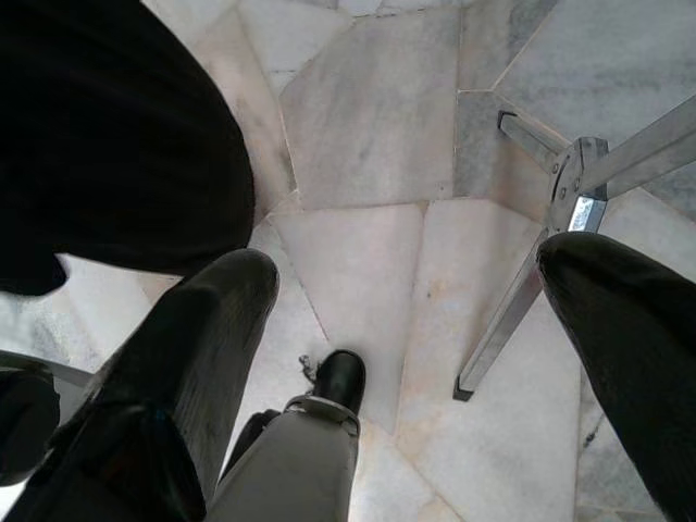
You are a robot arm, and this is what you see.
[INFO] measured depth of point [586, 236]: 9.3 cm.
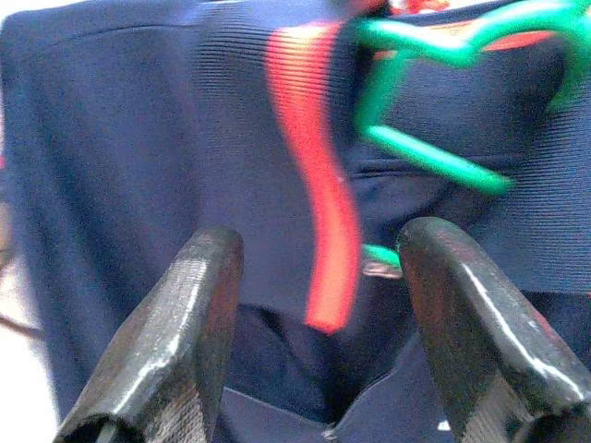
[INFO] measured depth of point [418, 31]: 9.9 cm.
